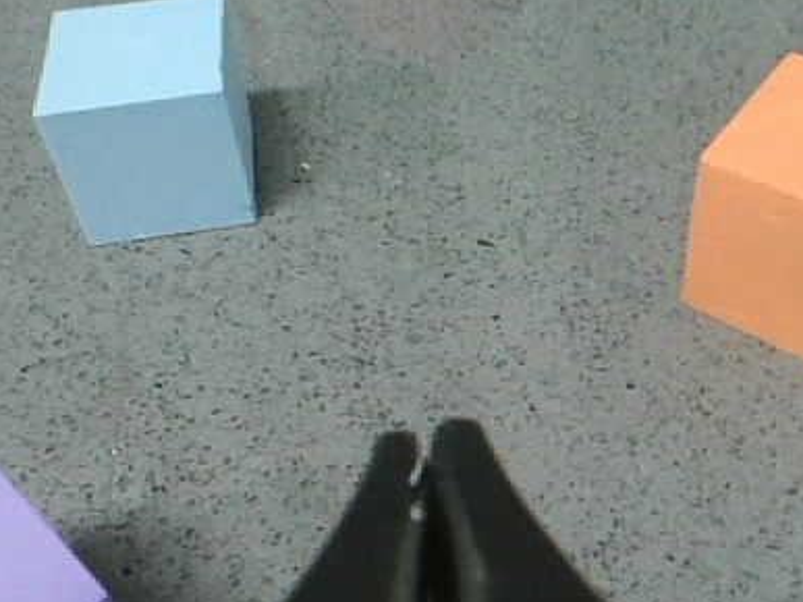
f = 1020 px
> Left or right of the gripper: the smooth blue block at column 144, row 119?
Left.
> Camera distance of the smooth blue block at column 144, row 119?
About 33.1 cm.
